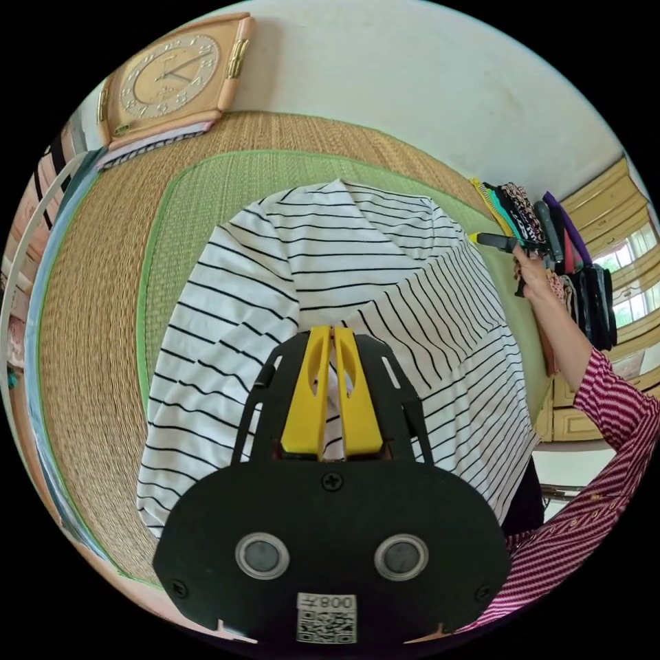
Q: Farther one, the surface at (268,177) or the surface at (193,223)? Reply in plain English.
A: The surface at (268,177) sits farther back.
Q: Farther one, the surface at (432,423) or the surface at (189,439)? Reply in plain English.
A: The surface at (432,423) sits farther back.
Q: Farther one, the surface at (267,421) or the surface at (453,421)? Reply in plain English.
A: The surface at (453,421) sits farther back.
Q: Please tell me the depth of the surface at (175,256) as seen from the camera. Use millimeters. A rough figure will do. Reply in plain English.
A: About 164 mm.
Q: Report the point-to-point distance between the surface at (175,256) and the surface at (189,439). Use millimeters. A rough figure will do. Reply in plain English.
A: 194 mm
